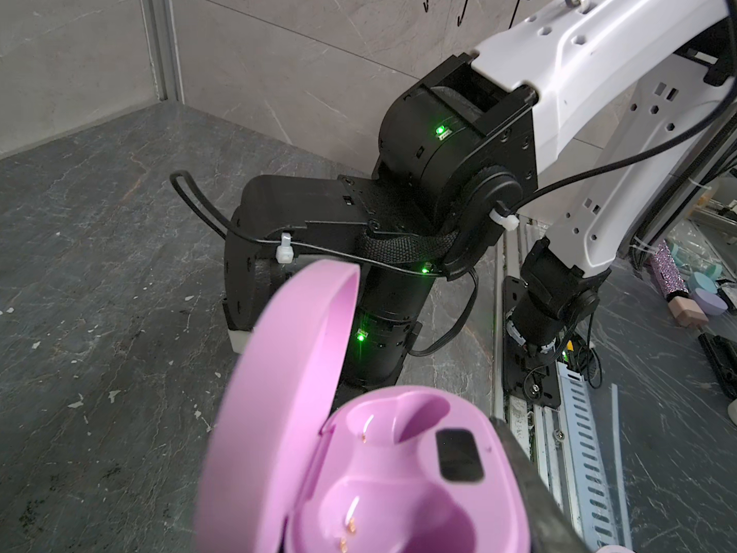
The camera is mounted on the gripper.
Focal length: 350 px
Input: Determine whether pixel 347,428 is positioned at a distance of less than 5cm from the camera. Reply YES or NO.
Output: NO.
Input: Give me the depth of pixel 664,322. Tell me briefly.
Output: Estimated at 54.8cm.
Input: pixel 702,371 further than 88cm from cam
Reply YES or NO.
Output: NO.
Input: depth of pixel 699,24
Tell me briefly.
Output: Close to 16.9cm.
Input: Which is at a greater distance from the camera, pixel 36,333 or pixel 100,448? Answer in a sentence.
Output: I think pixel 36,333.
